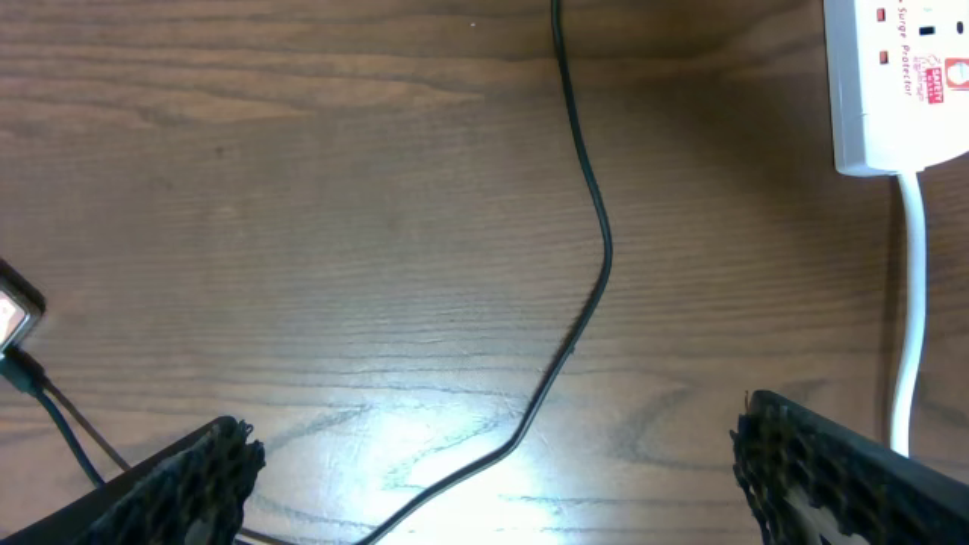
Q: Determine the displacement, expressed in the gripper frame, that brings the fingertips to the white plug block. [mm] Reply in plain English.
A: To get to the white plug block: 216 mm to the right, 76 mm up and 212 mm forward.
